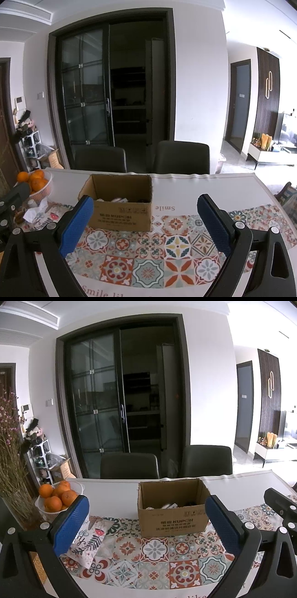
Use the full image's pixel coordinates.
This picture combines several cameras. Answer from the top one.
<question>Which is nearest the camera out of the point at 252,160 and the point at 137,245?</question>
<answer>The point at 137,245.</answer>
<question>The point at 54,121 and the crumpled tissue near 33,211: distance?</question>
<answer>157 cm.</answer>
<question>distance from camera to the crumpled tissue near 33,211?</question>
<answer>35 cm.</answer>
